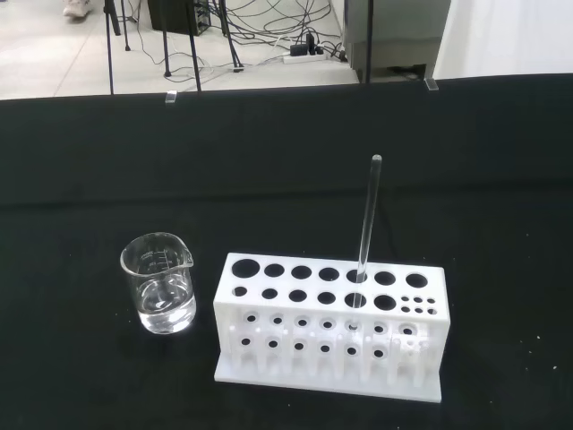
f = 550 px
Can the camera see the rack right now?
Yep.

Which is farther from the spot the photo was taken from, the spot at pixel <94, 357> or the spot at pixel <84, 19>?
Seen from the camera, of the spot at pixel <94, 357> and the spot at pixel <84, 19> the further one is the spot at pixel <84, 19>.

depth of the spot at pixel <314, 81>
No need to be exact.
Measured from the camera, the spot at pixel <314, 81> is 269 cm away.

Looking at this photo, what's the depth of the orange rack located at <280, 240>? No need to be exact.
I can't answer that: there isn't an orange rack in the photo.

